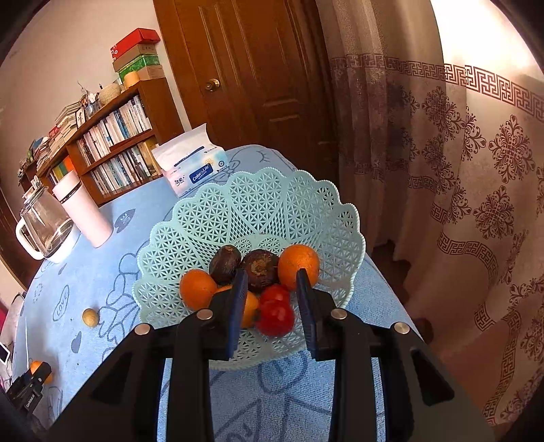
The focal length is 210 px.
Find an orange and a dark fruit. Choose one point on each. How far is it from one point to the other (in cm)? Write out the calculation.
Orange: at (297, 257), depth ≈ 16.0 cm
Dark fruit: at (225, 261), depth ≈ 18.6 cm
Offset in the image plane ≈ 6.3 cm
Depth offset = 18.6 - 16.0 = 2.6 cm
Distance = √(offset in the image plane² + depth offset²) = √(6.3² + 2.6²) = 6.8 cm
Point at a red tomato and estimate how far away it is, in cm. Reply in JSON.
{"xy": [276, 321], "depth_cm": 13.3}
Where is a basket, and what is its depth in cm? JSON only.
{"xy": [271, 210], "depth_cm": 25.1}
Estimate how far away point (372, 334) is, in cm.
7.0
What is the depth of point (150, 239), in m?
0.206
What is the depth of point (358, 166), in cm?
72.3
